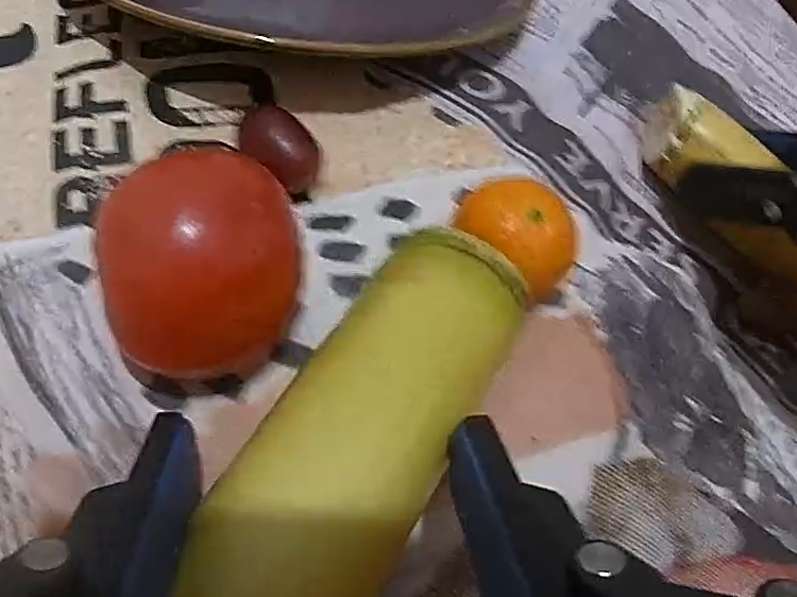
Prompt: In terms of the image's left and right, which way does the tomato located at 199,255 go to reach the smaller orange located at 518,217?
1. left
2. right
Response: 2

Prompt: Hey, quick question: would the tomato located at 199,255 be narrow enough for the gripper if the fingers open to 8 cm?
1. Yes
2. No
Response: 1

